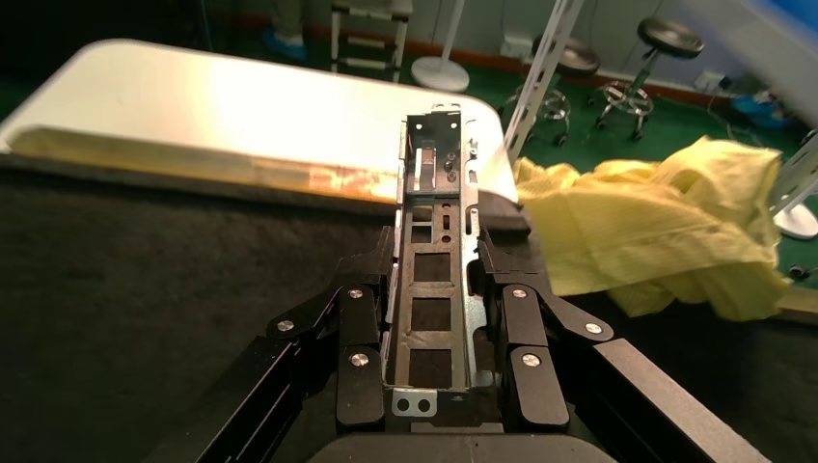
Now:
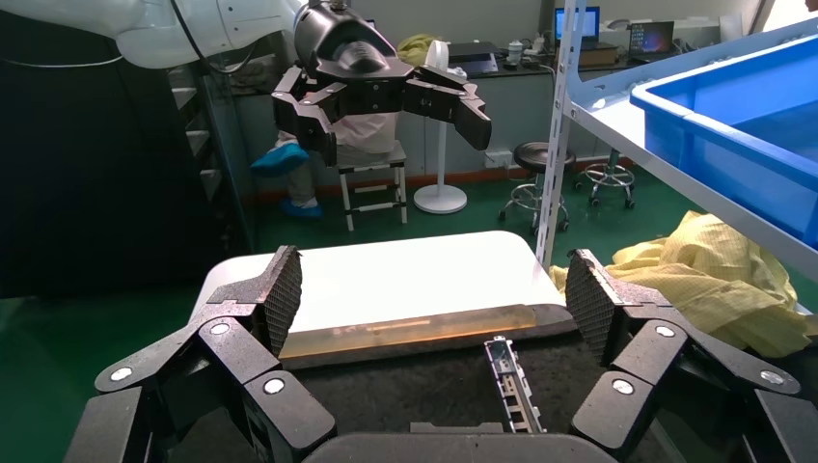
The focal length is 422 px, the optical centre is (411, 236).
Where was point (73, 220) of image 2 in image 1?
out of view
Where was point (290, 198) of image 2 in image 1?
[274, 29]
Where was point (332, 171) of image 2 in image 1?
[324, 5]
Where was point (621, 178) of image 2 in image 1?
[639, 106]
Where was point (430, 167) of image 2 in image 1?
[439, 35]
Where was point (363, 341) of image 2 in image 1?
[237, 174]
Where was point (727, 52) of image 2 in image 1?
out of view
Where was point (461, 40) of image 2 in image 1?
out of view
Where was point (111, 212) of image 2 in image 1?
out of view
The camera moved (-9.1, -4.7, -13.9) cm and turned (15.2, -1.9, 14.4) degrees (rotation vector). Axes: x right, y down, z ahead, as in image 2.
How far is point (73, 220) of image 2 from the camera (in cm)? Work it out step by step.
Same point in image 1: out of view, so can't triangulate
Depth by eye: about 174.3 cm
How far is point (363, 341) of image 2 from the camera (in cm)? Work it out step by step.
Same point in image 1: (237, 174)
Lens distortion: small
Without the rotation = (237, 174) rotated by (-15.2, 1.9, -14.4) degrees = (256, 329)
Shift in x = 256 - 363 = -107 px
Pixels from centre = 256 - 411 = -155 px
Depth = (focal length * move right - pixels from centre * move ahead) / shift = (422 * (-9.1) - (-155) * (-13.9)) / (-107) = (-3840.2 - 2154.5) / (-107) = -5994.7 / (-107) = 56.0 cm
